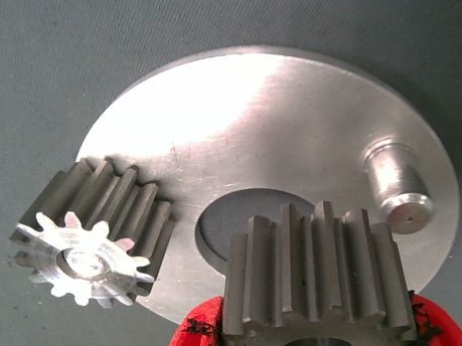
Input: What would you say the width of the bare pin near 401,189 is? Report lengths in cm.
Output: Around 1.4 centimetres.
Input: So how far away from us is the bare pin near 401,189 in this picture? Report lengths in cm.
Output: Around 10.1 centimetres.
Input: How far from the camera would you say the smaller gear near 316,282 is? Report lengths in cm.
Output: Around 7.7 centimetres.
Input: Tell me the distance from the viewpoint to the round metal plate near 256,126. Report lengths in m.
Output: Around 0.114 metres.
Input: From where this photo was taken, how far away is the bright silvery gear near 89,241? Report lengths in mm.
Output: Around 106 millimetres.
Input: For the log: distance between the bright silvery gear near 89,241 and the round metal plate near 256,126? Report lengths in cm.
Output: Around 5.7 centimetres.
